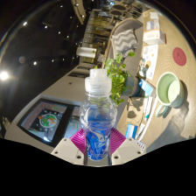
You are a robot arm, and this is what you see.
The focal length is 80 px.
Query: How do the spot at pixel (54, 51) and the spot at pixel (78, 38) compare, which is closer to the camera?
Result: The spot at pixel (54, 51)
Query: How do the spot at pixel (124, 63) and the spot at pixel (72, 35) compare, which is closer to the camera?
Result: The spot at pixel (124, 63)
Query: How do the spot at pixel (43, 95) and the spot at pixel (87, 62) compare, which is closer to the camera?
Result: The spot at pixel (43, 95)
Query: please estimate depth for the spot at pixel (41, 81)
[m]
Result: 2.24 m
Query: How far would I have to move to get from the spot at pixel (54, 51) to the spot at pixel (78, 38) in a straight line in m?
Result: 2.85 m
